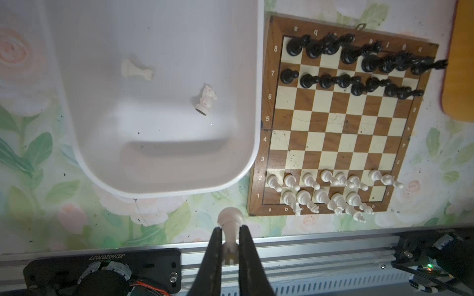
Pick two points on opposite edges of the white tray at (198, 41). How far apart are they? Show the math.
Real span ≈ 16.9 cm
Opposite edges: (60, 99), (260, 99)
Span in the image = 260 - 60 = 200 px
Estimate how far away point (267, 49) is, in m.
0.193
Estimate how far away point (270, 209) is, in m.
0.243
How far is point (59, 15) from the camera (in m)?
0.134
